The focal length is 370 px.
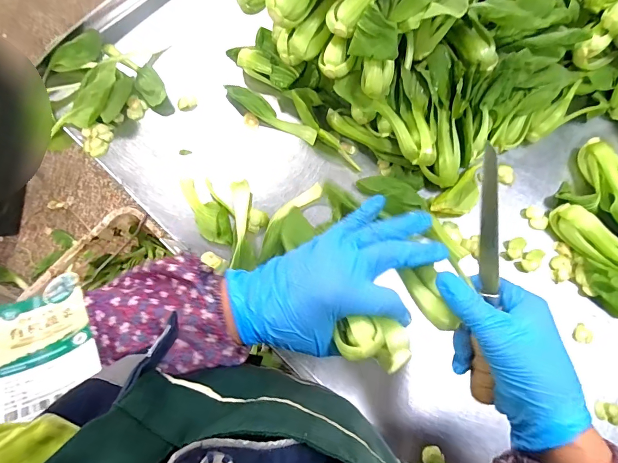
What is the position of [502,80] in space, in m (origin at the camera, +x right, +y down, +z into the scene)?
(0.251, -0.196, 0.485)

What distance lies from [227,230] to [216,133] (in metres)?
0.157

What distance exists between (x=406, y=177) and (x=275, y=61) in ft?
0.821

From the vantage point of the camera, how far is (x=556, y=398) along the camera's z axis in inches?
9.65

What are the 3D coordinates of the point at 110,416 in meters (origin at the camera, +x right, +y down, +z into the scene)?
(-0.082, 0.077, 0.155)

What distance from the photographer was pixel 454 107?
1.568 feet

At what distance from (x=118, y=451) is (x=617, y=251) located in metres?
0.558

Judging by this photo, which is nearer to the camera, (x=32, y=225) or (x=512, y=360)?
(x=512, y=360)

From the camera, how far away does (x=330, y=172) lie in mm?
518

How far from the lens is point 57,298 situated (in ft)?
0.934

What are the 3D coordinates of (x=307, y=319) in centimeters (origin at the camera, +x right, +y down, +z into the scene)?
(-0.1, 6.3, 26.6)

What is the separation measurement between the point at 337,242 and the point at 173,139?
36.3 centimetres

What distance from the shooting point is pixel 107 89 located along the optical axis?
0.525 meters

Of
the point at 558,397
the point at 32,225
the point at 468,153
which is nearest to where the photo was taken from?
the point at 558,397

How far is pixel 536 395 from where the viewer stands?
0.248 m

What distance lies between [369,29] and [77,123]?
1.405ft

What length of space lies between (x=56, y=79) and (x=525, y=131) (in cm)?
69.5

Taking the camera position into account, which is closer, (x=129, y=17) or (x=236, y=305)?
(x=236, y=305)

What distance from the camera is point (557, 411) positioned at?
243mm

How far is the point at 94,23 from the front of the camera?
1.909ft

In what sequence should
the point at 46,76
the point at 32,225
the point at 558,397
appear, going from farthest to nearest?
the point at 32,225, the point at 46,76, the point at 558,397

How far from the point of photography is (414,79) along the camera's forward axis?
484 millimetres

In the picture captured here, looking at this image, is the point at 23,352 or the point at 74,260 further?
the point at 74,260
